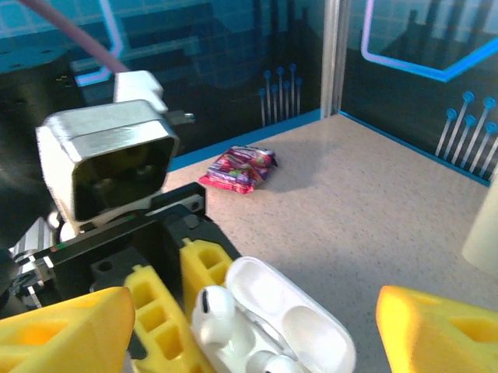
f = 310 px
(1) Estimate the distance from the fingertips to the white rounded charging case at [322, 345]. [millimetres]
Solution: 37
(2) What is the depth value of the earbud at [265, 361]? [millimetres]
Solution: 108
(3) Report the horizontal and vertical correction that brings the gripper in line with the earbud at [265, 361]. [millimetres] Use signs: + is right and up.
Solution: (4, -30)
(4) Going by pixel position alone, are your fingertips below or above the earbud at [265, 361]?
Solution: above
